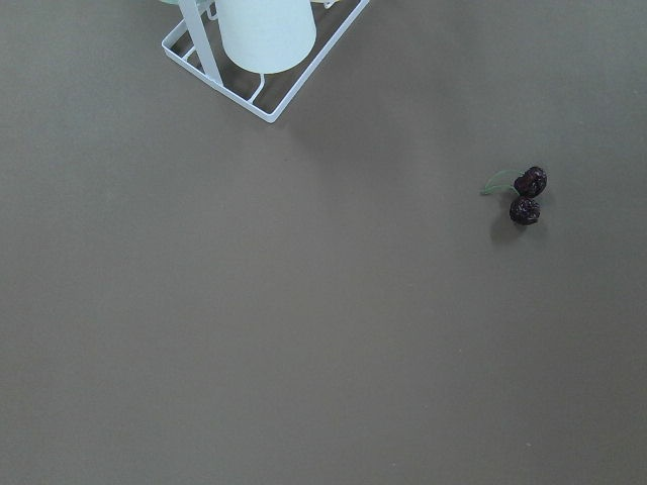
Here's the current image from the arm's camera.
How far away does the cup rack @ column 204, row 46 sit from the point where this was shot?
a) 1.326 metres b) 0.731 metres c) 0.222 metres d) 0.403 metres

d

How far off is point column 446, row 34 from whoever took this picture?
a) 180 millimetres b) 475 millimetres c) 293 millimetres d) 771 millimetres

b

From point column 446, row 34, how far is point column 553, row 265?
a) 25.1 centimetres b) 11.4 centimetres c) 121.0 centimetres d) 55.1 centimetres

a

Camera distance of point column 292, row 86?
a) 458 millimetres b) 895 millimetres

a

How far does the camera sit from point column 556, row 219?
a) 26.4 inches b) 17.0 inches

b

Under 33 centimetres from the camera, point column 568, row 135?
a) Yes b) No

b

